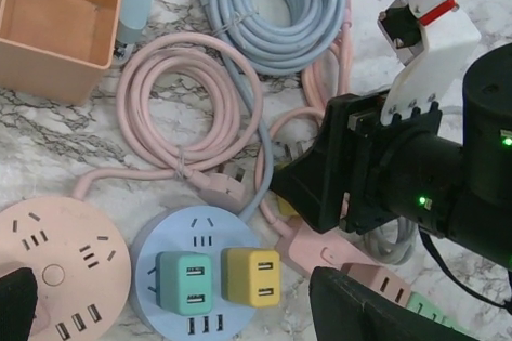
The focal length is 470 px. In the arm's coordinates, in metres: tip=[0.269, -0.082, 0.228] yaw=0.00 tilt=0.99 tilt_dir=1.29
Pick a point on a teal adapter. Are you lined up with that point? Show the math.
Teal adapter: at (186, 282)
Going straight down, the gripper lands at: (76, 261)
Offset right in the picture ≈ 0.063 m
Offset up in the picture ≈ -0.012 m
Picture right, in the arm's axes = (cos(yaw), sin(yaw)) = (cos(0.00), sin(0.00)) = (1.000, 0.000)
Picture up, in the arm's axes = (-sin(yaw), cos(yaw)) = (0.000, 1.000)
Move = offset right · picture right + offset up · picture up = 0.063 · (1.000, 0.000) + (-0.012) · (0.000, 1.000) = (0.063, -0.012) m
Goal = tip + move = (0.269, -0.082) + (0.063, -0.012) = (0.332, -0.094) m
Distance to move = √(0.063² + (-0.012)²) = 0.064 m
Lined up (within 0.02 m)? 0.064 ≥ 0.02, so no
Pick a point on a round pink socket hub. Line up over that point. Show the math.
Round pink socket hub: at (48, 273)
Going straight down, the gripper lands at: (76, 261)
Offset right in the picture ≈ -0.018 m
Offset up in the picture ≈ -0.007 m
Picture right, in the arm's axes = (cos(yaw), sin(yaw)) = (cos(0.00), sin(0.00)) = (1.000, 0.000)
Picture up, in the arm's axes = (-sin(yaw), cos(yaw)) = (0.000, 1.000)
Move = offset right · picture right + offset up · picture up = -0.018 · (1.000, 0.000) + (-0.007) · (0.000, 1.000) = (-0.018, -0.007) m
Goal = tip + move = (0.269, -0.082) + (-0.018, -0.007) = (0.251, -0.089) m
Distance to move = √((-0.018)² + (-0.007)²) = 0.019 m
Lined up already (within 0.02 m)? 0.019 < 0.02, so yes
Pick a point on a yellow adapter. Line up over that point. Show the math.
Yellow adapter: at (250, 276)
Going straight down, the gripper lands at: (76, 261)
Offset right in the picture ≈ 0.110 m
Offset up in the picture ≈ -0.010 m
Picture right, in the arm's axes = (cos(yaw), sin(yaw)) = (cos(0.00), sin(0.00)) = (1.000, 0.000)
Picture up, in the arm's axes = (-sin(yaw), cos(yaw)) = (0.000, 1.000)
Move = offset right · picture right + offset up · picture up = 0.110 · (1.000, 0.000) + (-0.010) · (0.000, 1.000) = (0.110, -0.010) m
Goal = tip + move = (0.269, -0.082) + (0.110, -0.010) = (0.379, -0.092) m
Distance to move = √(0.110² + (-0.010)²) = 0.110 m
Lined up already (within 0.02 m)? 0.110 ≥ 0.02, so no
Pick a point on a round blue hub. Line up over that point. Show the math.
Round blue hub: at (198, 237)
Going straight down, the gripper lands at: (76, 261)
Offset right in the picture ≈ 0.091 m
Offset up in the picture ≈ 0.017 m
Picture right, in the arm's axes = (cos(yaw), sin(yaw)) = (cos(0.00), sin(0.00)) = (1.000, 0.000)
Picture up, in the arm's axes = (-sin(yaw), cos(yaw)) = (0.000, 1.000)
Move = offset right · picture right + offset up · picture up = 0.091 · (1.000, 0.000) + 0.017 · (0.000, 1.000) = (0.091, 0.017) m
Goal = tip + move = (0.269, -0.082) + (0.091, 0.017) = (0.360, -0.065) m
Distance to move = √(0.091² + 0.017²) = 0.093 m
Lined up already (within 0.02 m)? 0.093 ≥ 0.02, so no
